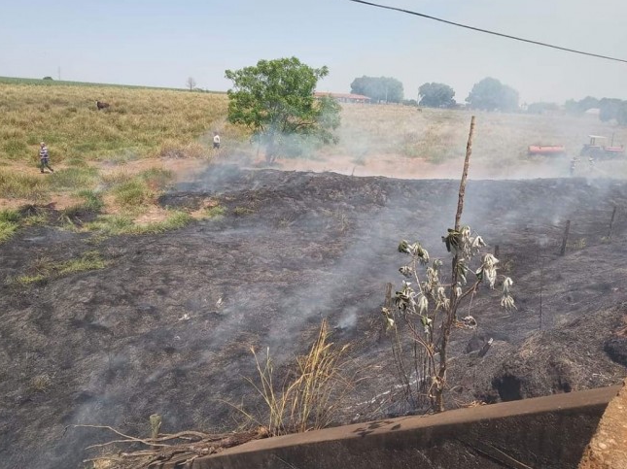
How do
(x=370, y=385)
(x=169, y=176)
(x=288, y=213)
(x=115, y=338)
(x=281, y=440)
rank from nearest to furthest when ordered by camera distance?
1. (x=281, y=440)
2. (x=370, y=385)
3. (x=115, y=338)
4. (x=288, y=213)
5. (x=169, y=176)

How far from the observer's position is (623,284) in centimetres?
923

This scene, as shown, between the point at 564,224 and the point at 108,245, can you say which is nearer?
the point at 108,245

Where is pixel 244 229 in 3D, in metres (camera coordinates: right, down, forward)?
(-2.01, -0.15, 15.26)

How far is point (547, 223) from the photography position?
16.8 metres

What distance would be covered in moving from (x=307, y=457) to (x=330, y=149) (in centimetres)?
2847

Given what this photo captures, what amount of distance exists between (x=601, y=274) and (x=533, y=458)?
9.10 meters

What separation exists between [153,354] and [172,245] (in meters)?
5.08

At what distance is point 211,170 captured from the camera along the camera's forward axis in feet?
71.2

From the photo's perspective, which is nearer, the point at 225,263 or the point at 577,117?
the point at 225,263

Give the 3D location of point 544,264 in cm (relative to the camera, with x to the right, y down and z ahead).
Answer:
(539, 70, 1191)

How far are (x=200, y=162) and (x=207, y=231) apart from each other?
355 inches

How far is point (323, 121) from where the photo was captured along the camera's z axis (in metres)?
25.2

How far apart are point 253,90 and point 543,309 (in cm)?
1720

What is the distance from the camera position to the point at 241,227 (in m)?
15.4

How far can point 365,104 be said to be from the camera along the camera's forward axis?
255 ft

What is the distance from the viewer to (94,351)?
8605 mm

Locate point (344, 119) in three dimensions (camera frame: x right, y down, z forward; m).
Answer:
(2.67, -9.83, 44.30)

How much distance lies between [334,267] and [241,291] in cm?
266

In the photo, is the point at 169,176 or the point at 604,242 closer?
the point at 604,242

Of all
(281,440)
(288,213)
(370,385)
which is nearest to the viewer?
(281,440)

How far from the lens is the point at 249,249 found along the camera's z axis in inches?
526

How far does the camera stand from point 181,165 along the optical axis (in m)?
22.5
